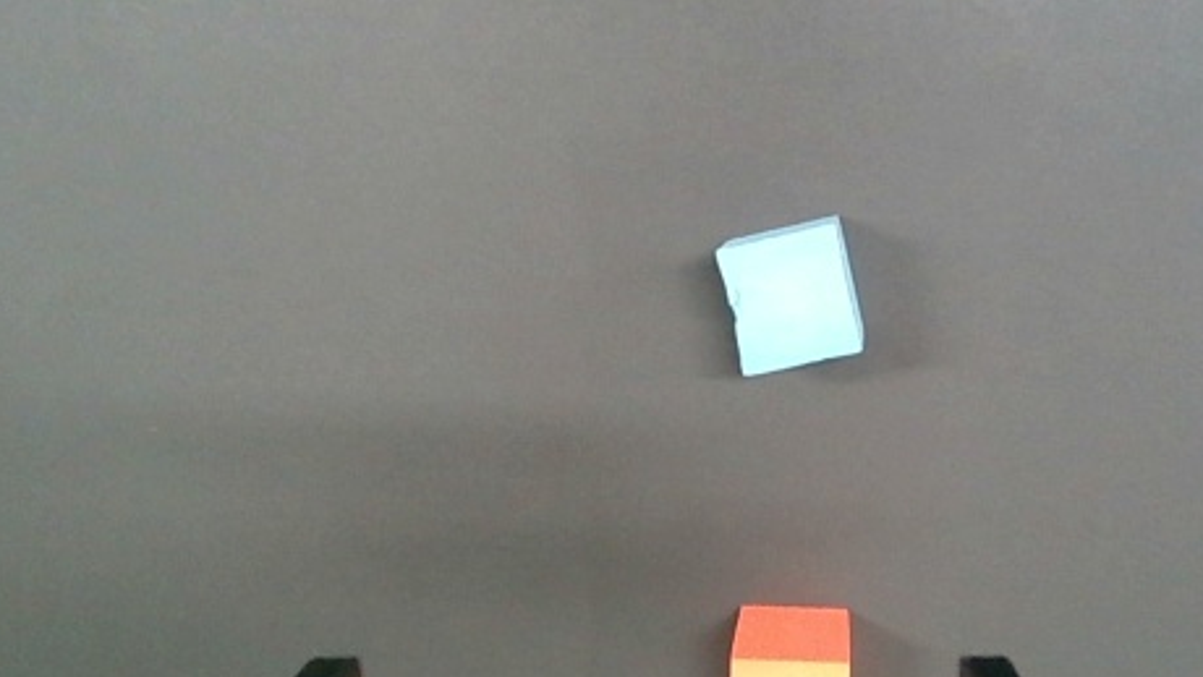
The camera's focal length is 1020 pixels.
- In the image, should the orange block located at (791, 652) move up or down to reach the blue block located at (791, 291)?
[A] down
[B] up
- B
- At a 3 centimeters opening, is the blue block located at (791, 291) too wide for the gripper fingers?
[A] Yes
[B] No
- A
- Right or left: which way would the orange block located at (791, 652) need to move to be horizontally centred in the frame?
[A] right
[B] left
- B
- Horizontally speaking, does the blue block located at (791, 291) need to move left or right to be in the middle of the image?
[A] left
[B] right
- A
